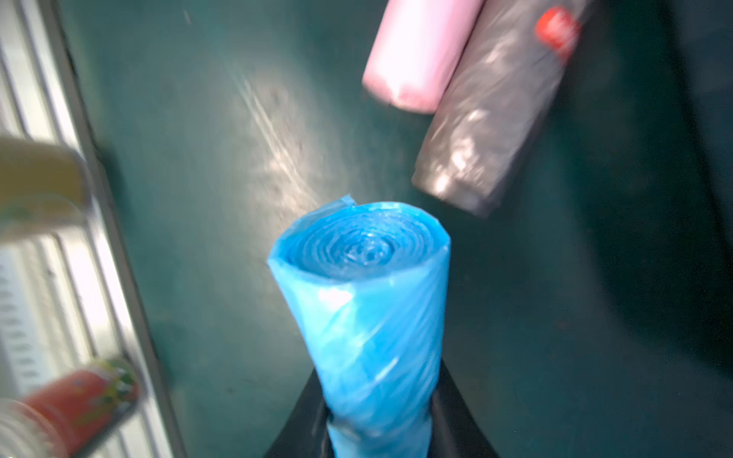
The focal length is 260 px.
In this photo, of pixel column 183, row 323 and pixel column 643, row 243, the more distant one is pixel column 183, row 323.
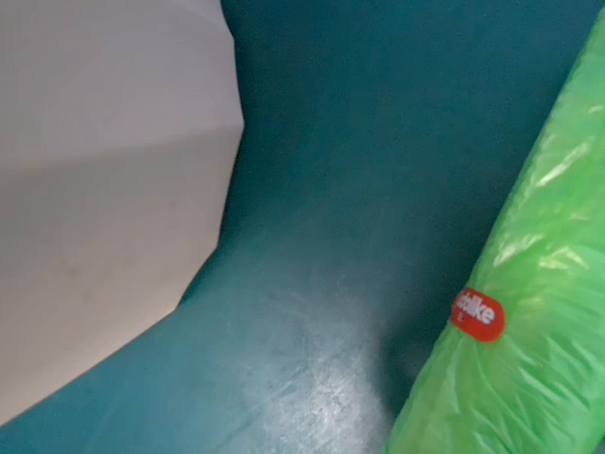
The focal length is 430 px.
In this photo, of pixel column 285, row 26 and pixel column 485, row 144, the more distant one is pixel column 285, row 26.
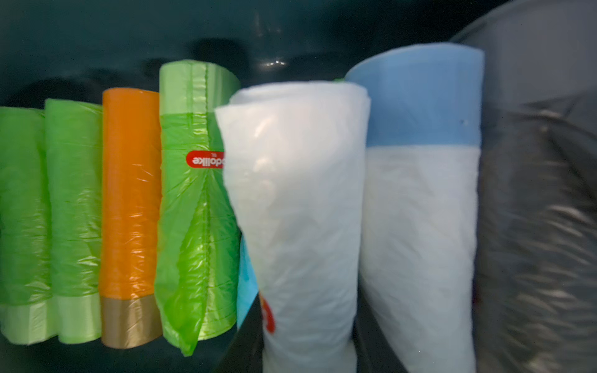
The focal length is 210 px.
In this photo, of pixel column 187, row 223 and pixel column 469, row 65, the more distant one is pixel column 187, row 223.
